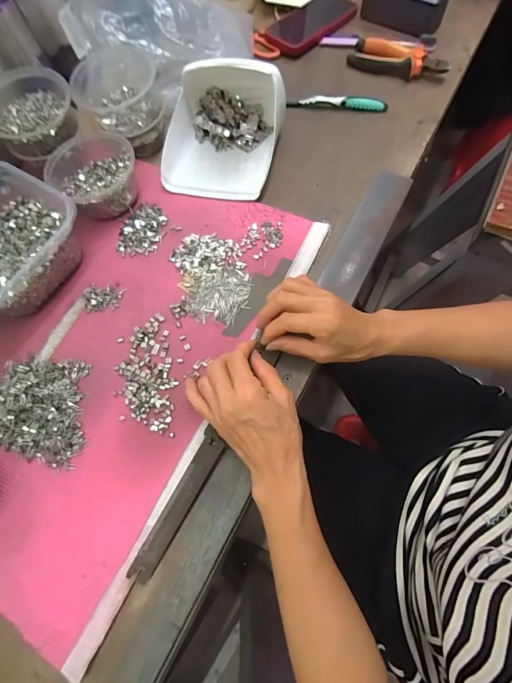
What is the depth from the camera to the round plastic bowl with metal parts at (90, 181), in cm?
46.7
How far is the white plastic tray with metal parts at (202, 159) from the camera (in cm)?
46.6
